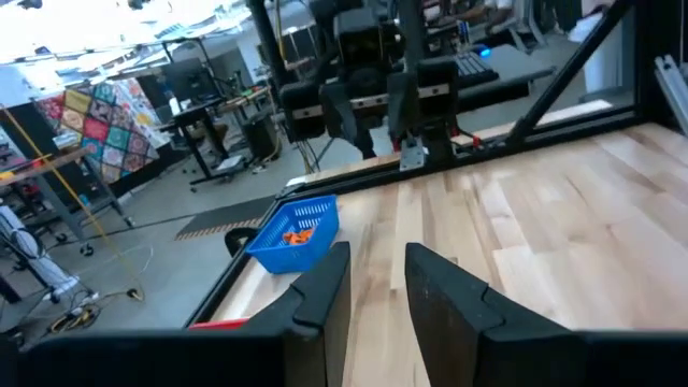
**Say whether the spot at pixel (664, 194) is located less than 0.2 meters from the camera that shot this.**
No.

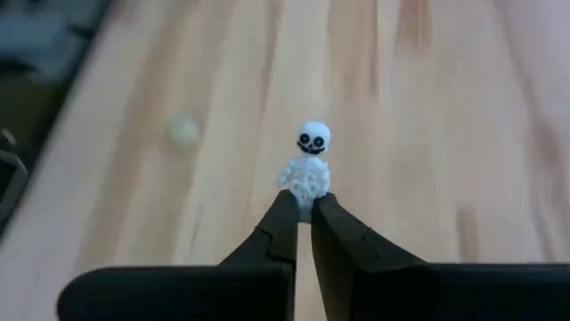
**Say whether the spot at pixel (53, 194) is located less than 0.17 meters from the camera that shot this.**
No.

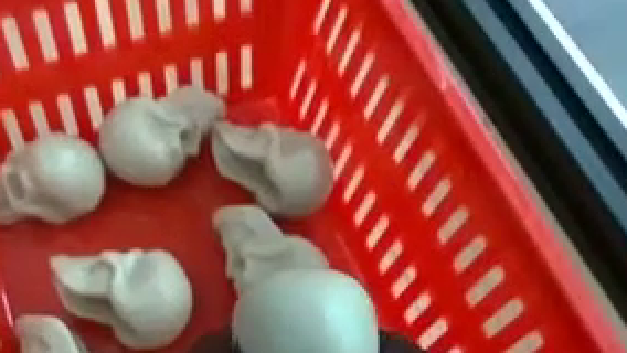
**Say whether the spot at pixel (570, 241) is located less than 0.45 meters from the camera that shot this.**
Yes.

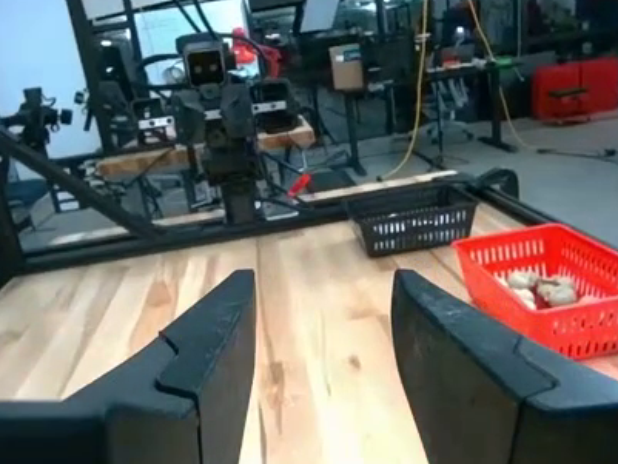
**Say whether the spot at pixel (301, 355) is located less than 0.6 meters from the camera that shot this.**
Yes.

